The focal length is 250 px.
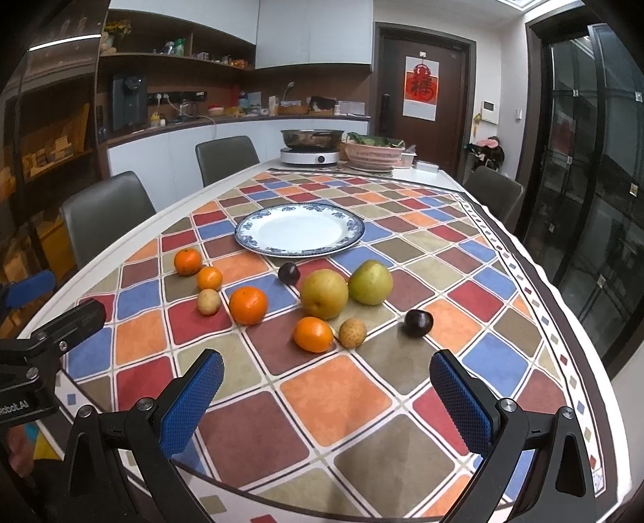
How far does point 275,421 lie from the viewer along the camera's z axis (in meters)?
0.156

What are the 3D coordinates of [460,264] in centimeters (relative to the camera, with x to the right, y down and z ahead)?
(21.9, 0.2, 35.7)

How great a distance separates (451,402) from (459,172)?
2.540m

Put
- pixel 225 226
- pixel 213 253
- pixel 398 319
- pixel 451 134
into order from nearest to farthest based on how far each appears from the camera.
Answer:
pixel 398 319 → pixel 213 253 → pixel 225 226 → pixel 451 134

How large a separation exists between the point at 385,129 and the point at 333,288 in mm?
2435

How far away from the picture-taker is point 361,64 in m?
1.565

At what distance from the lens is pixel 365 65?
1.576m

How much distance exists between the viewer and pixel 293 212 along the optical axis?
490mm

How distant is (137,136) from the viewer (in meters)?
0.795

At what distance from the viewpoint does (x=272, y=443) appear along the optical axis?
0.141m

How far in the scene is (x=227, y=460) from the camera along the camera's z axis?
12.4 centimetres

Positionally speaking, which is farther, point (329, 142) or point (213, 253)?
point (329, 142)

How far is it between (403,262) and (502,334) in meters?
0.174

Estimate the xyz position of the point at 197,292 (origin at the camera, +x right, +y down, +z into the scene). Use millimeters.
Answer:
(-154, 37, 282)

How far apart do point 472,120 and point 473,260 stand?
2244 mm

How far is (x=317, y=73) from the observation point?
1.853 m

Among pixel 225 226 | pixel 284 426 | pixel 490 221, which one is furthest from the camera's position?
pixel 490 221

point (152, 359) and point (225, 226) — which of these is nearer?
point (152, 359)

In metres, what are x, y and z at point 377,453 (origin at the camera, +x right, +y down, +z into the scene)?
(0.038, 0.133, 0.134)

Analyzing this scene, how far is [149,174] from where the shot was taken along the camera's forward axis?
92.7 cm

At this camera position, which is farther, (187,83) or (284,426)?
(187,83)

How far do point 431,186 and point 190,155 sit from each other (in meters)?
1.213

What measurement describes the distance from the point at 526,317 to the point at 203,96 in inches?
88.85
